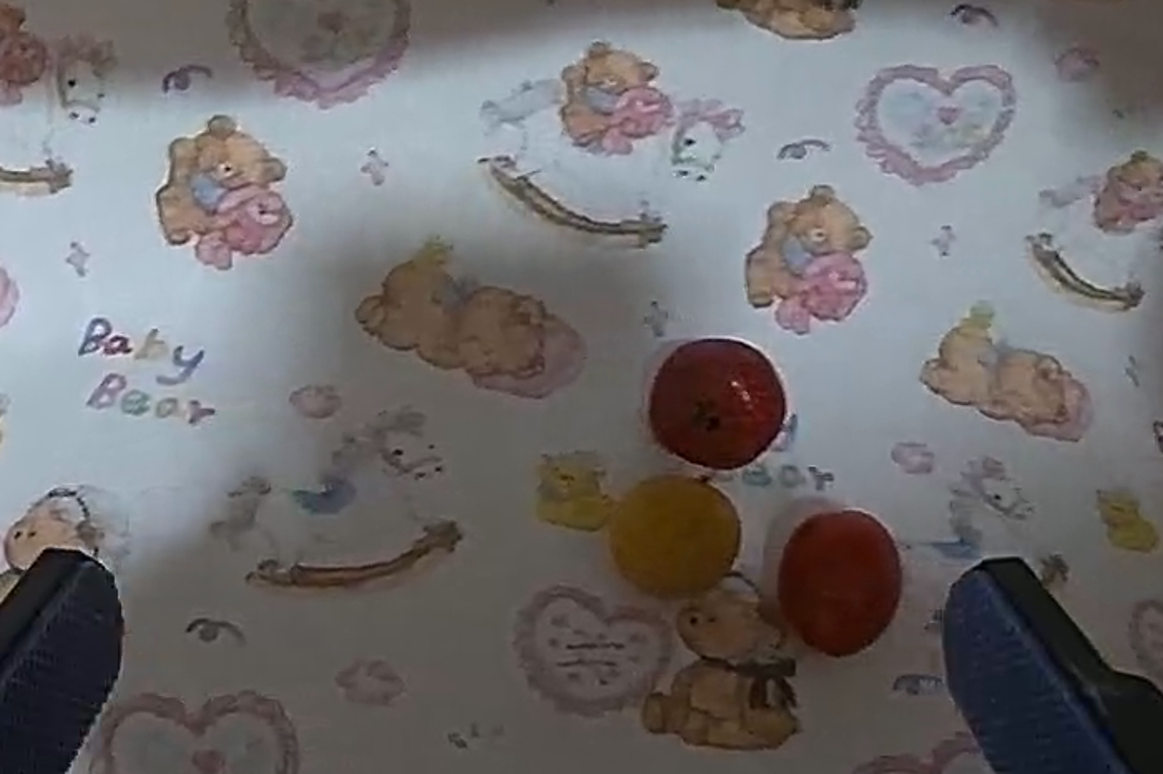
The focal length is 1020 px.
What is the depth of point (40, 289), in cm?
21.8
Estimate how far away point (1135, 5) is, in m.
0.182
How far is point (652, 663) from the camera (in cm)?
17.6
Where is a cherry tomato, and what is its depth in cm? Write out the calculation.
Position in the image: (718, 402)
Edge pixels: (648, 403), (786, 403)
Span in pixels = 786 - 648 = 138 px
True span: about 2.8 cm
Depth = focal length * true span / span in pixels = 1020 * 2.8 / 138 = 20.7 cm
